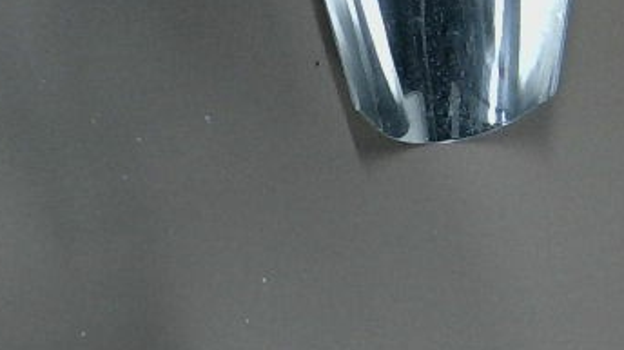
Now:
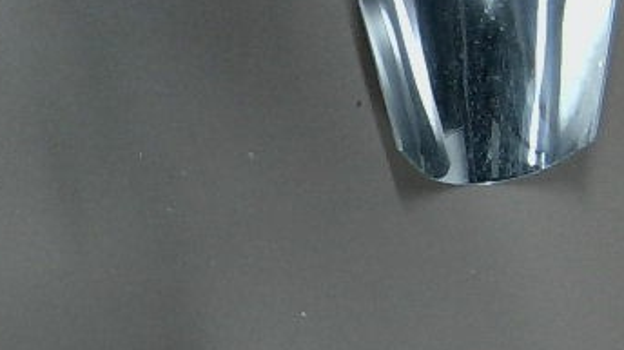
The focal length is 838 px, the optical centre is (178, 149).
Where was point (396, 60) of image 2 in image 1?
[352, 19]
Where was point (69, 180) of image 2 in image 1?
[22, 150]
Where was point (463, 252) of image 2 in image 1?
[425, 213]
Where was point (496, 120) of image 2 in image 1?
[455, 77]
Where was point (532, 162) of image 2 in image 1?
[492, 120]
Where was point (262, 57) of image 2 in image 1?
[217, 18]
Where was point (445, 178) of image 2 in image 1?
[405, 137]
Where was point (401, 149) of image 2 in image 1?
[359, 108]
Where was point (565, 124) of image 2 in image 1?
[525, 79]
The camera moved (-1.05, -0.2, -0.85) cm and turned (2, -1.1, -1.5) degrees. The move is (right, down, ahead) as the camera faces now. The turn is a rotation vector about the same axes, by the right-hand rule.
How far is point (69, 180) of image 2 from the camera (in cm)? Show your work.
Match in image 1: (22, 150)
Lens distortion: small
Without the rotation = (22, 150) rotated by (-2, 1.1, 1.5) degrees = (38, 175)
Disparity in x = 38 - 69 = -31 px
Pixels from centre = 38 - 178 = -140 px
Depth = (focal length * move right - pixels from centre * move ahead) / disparity = (838 * (-1.05) - (-140) * (-0.85)) / (-31) = (-879.9 - 119) / (-31) = -998.9 / (-31) = 32.2 cm
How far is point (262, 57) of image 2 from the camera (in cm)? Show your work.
Match in image 1: (217, 18)
Lens distortion: small
Without the rotation = (217, 18) rotated by (-2, 1.1, 1.5) degrees = (236, 49)
Disparity in x = 236 - 262 = -26 px
Pixels from centre = 236 - 178 = 58 px
Depth = (focal length * move right - pixels from centre * move ahead) / disparity = (838 * (-1.05) - 58 * (-0.85)) / (-26) = (-879.9 - (-49.3)) / (-26) = -830.6 / (-26) = 31.9 cm
